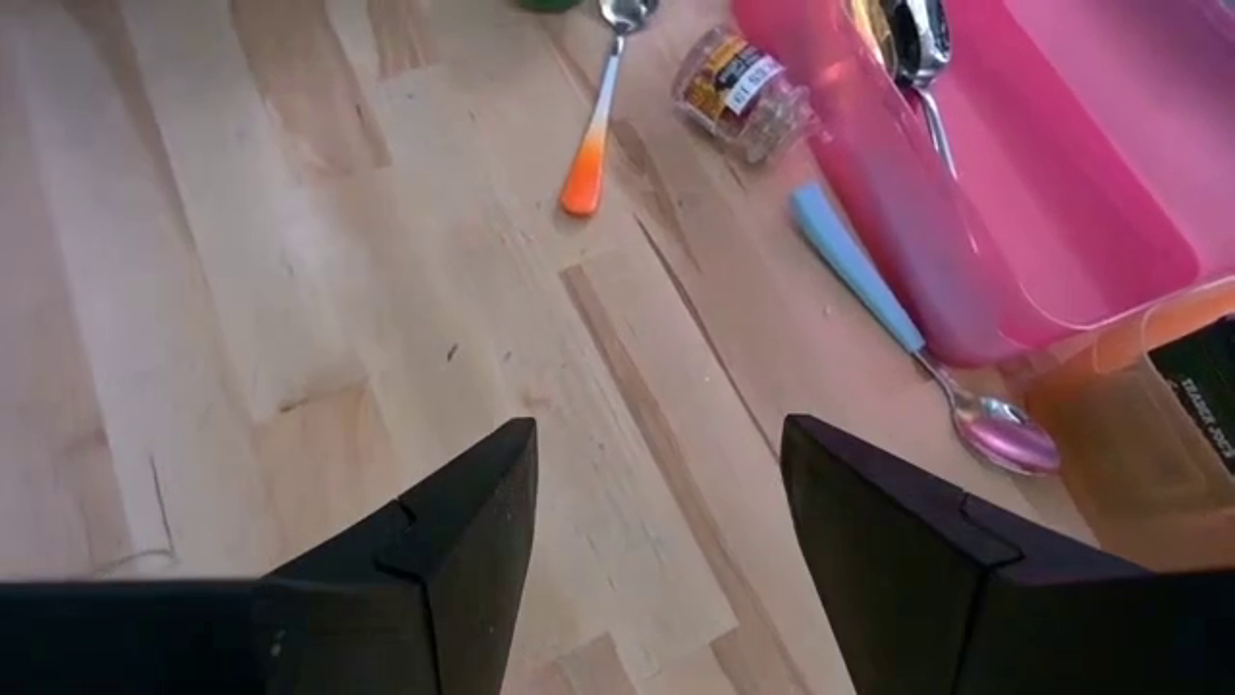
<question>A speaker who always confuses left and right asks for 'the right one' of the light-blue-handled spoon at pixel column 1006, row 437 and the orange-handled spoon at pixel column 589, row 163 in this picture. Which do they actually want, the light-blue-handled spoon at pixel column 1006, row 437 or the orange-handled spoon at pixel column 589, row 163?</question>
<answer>the orange-handled spoon</answer>
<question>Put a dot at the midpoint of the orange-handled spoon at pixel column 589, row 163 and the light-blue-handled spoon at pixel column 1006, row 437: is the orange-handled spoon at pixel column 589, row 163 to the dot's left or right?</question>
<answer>left</answer>
